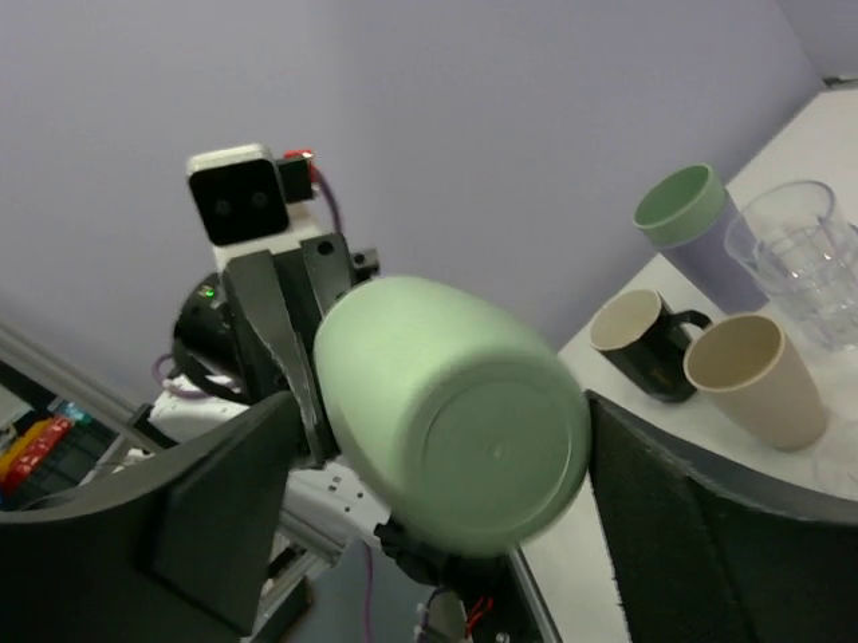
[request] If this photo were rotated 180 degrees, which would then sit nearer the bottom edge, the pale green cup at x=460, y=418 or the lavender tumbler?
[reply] the lavender tumbler
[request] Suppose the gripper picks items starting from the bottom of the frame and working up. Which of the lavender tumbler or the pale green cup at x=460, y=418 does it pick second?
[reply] the lavender tumbler
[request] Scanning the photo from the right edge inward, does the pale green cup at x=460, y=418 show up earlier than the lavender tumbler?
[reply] no
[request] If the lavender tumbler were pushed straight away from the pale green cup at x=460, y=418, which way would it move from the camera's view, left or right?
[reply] right
